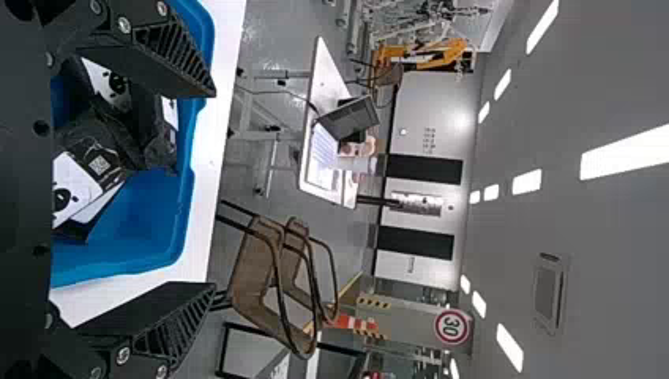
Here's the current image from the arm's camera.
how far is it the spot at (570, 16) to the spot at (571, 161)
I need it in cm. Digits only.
203
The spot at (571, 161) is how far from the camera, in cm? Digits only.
380
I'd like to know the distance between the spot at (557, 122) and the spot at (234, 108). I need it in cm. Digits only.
412
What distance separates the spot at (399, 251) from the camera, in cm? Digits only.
1024
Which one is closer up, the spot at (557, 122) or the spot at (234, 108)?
spot at (234, 108)
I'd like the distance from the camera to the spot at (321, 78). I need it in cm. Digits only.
137
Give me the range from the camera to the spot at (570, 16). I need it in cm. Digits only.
436
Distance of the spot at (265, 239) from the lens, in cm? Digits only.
139
